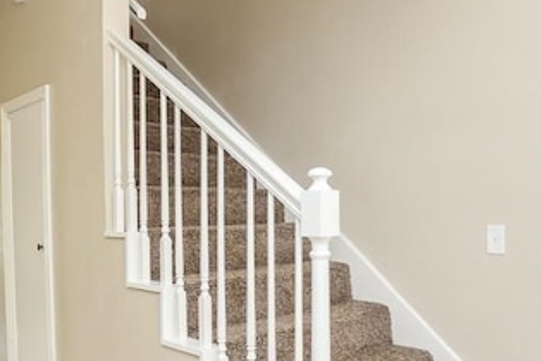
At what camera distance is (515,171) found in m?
2.32

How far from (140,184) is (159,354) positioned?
2.50 feet

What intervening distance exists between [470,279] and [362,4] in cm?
151

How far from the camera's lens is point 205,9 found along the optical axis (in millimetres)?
4123

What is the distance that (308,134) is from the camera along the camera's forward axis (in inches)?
129

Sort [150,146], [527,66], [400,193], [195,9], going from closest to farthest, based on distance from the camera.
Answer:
[527,66] → [400,193] → [150,146] → [195,9]

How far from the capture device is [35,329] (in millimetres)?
3401

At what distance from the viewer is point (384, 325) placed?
272 centimetres

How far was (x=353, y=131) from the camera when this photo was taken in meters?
3.01

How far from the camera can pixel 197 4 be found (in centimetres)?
422

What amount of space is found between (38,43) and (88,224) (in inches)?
46.6

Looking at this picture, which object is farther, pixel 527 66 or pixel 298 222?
pixel 527 66

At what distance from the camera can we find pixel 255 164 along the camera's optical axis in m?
1.90

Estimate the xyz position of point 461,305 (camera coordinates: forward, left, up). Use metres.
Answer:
(2.48, -0.87, -0.57)

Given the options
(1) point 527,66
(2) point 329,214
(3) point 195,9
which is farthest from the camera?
(3) point 195,9

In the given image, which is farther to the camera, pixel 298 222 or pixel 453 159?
pixel 453 159

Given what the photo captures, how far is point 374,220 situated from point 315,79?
89cm

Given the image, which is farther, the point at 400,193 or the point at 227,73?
the point at 227,73

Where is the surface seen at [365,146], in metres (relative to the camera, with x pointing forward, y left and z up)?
(2.93, -0.50, 0.17)

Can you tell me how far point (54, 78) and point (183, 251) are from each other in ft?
4.28

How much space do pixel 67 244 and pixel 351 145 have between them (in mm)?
1544

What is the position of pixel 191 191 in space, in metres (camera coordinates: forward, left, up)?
(3.02, 0.40, -0.06)

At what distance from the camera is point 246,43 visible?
372 centimetres
